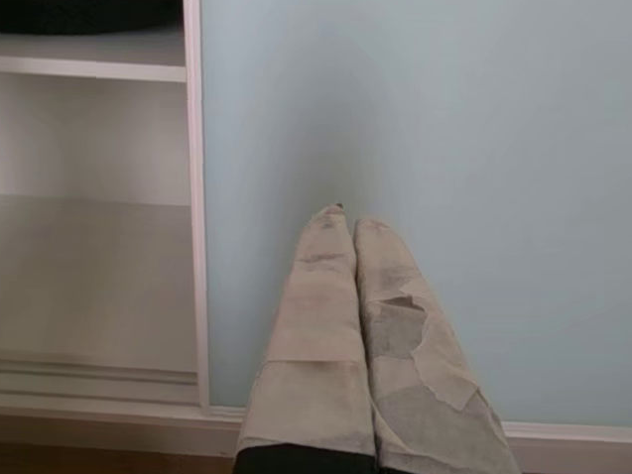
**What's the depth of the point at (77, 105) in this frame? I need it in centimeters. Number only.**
121.4

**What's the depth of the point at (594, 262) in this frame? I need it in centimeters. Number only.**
75.0

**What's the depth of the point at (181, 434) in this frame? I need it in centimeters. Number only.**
88.1

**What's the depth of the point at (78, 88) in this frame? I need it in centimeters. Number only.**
117.6

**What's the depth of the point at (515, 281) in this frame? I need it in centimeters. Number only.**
76.6

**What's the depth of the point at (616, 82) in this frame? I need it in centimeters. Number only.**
63.9

